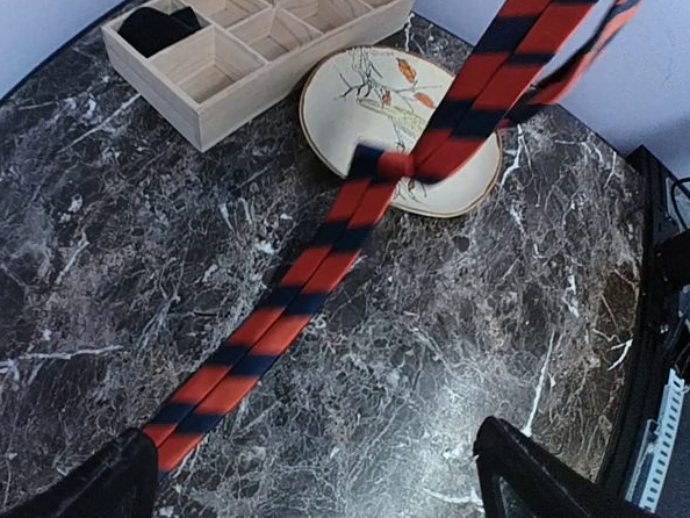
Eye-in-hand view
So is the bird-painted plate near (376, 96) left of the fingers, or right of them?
right

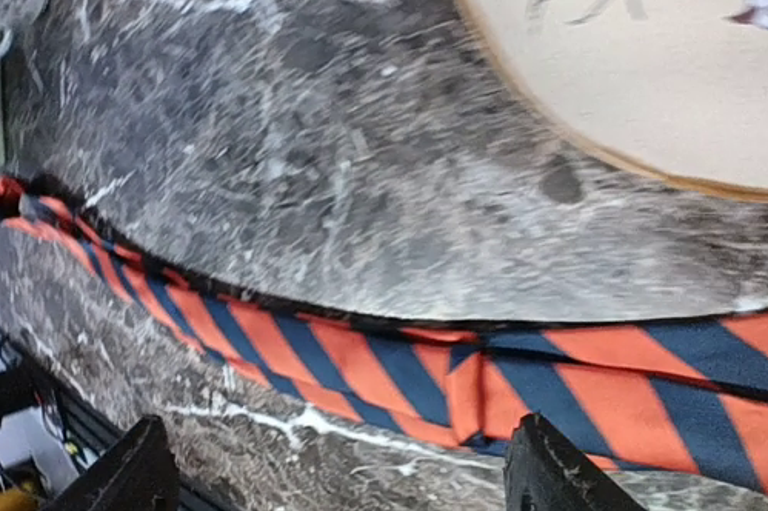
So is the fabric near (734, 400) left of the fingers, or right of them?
right

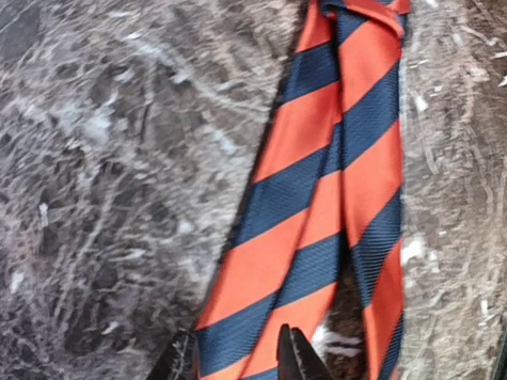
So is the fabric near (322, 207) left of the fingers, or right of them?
right

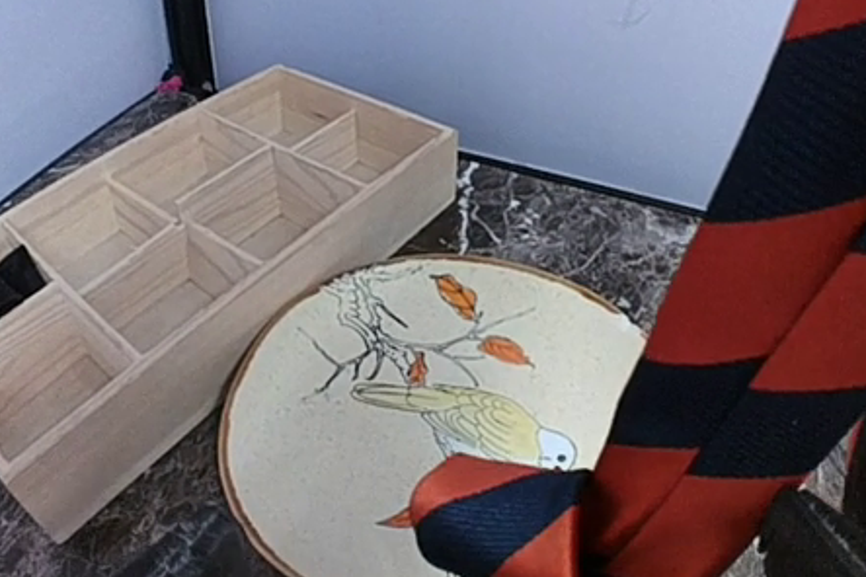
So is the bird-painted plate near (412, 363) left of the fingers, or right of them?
left

